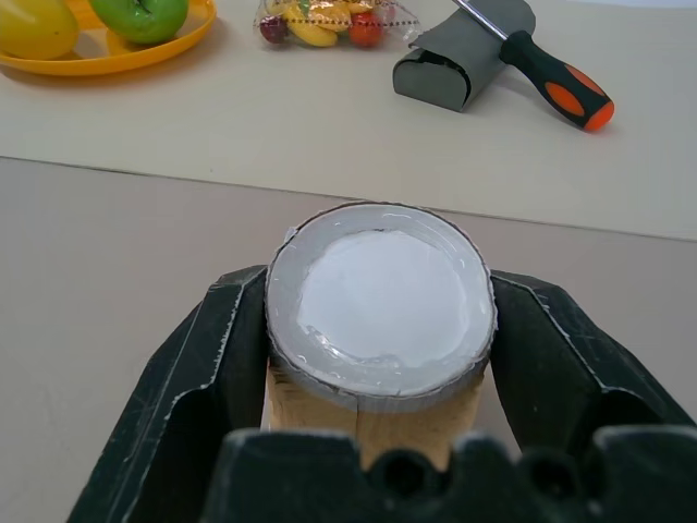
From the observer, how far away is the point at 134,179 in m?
0.274

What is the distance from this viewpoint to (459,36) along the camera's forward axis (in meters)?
0.323

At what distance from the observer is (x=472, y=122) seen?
327mm

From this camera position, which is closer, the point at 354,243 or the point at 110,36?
the point at 354,243

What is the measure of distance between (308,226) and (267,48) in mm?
364

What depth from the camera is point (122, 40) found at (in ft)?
1.225

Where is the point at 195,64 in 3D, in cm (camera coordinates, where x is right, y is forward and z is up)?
(-13.0, 38.1, 17.3)

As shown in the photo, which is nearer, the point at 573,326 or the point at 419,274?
the point at 573,326

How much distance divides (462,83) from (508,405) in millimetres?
286

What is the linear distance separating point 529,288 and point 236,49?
40.6 centimetres

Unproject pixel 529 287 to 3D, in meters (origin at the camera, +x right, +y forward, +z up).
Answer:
(0.035, 0.079, -0.005)

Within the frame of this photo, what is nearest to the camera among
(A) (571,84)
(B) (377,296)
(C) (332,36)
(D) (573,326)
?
(D) (573,326)

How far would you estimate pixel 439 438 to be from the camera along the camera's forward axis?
0.086 m

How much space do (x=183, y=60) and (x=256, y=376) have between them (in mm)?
385

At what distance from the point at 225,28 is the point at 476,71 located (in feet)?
0.865

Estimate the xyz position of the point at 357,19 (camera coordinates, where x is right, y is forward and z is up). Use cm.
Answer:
(1.5, 38.8, 21.8)

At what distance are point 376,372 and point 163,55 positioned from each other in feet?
1.232

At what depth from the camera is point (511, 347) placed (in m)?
0.083

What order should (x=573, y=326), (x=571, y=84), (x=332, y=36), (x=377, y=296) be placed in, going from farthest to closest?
(x=332, y=36) > (x=571, y=84) > (x=377, y=296) > (x=573, y=326)

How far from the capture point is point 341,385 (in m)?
0.076

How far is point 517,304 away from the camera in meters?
0.081

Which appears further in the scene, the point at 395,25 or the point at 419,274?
the point at 395,25

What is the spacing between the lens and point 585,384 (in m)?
0.061
